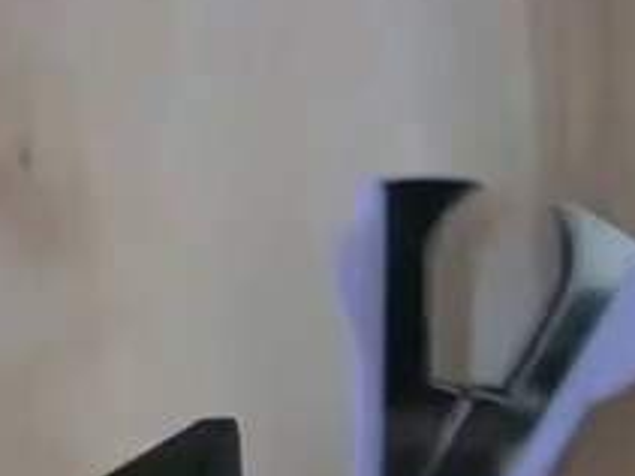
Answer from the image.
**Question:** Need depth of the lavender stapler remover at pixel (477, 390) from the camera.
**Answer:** around 13.5cm

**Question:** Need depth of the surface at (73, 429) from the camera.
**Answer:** around 16.3cm

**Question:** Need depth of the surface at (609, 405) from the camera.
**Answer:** around 13.3cm

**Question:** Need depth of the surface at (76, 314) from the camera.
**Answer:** around 16.6cm

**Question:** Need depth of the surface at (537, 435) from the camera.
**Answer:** around 12.6cm

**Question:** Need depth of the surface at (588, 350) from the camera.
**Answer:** around 12.6cm

